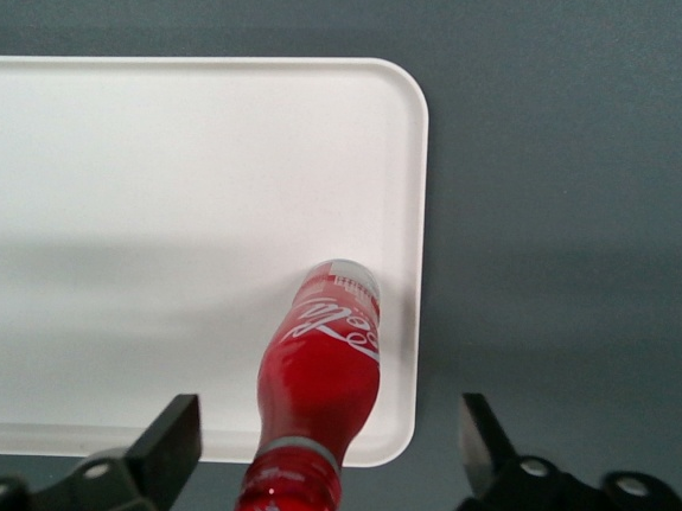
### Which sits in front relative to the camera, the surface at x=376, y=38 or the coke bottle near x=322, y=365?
the coke bottle near x=322, y=365

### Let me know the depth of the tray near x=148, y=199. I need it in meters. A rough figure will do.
about 0.29 m

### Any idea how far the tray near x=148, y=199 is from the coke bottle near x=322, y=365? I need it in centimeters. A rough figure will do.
about 18 cm

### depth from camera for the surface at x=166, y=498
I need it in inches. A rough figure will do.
about 5 in

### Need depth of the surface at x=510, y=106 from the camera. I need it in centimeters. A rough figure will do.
about 27 cm

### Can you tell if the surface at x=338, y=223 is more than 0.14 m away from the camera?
yes

